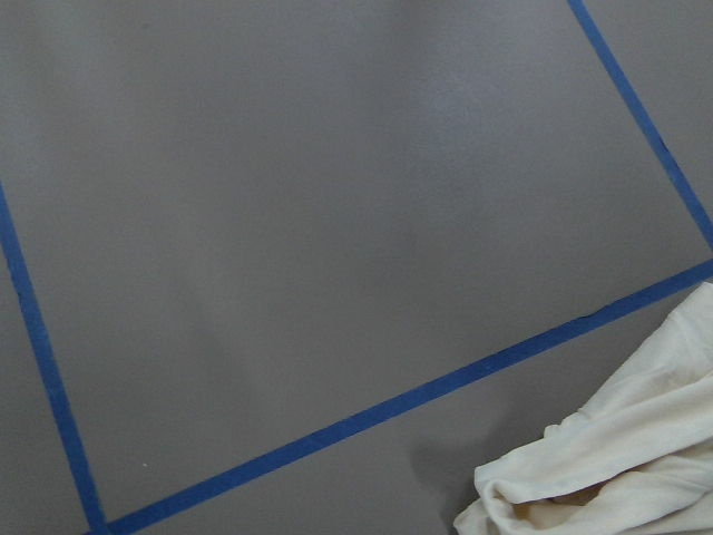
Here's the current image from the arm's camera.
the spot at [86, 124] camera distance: 32.4 centimetres
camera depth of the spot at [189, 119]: 32.8 centimetres
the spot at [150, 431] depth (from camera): 28.8 centimetres
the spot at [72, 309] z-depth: 30.0 centimetres
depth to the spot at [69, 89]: 32.9 centimetres
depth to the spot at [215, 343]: 29.9 centimetres
